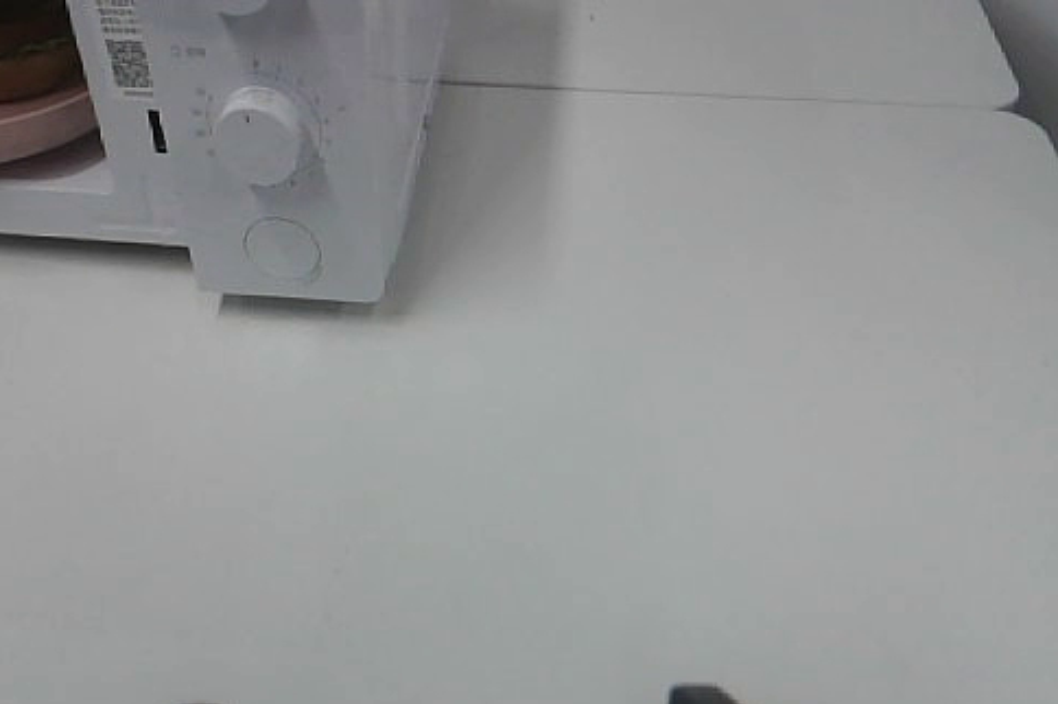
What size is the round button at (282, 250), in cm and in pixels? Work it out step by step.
Real size ~ 3.4 cm
Edges: (248, 250), (320, 250)
Size in the image = 320 - 248 = 72 px
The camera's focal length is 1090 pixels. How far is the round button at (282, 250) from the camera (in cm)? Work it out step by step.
Depth = focal length * real size / size in the image = 1090 * 3.4 / 72 = 51.5 cm
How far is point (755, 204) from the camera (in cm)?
61.7
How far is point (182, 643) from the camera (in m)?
0.42
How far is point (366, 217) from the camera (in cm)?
49.5
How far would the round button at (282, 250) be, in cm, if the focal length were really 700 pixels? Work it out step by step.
Depth = focal length * real size / size in the image = 700 * 3.4 / 72 = 33.1 cm
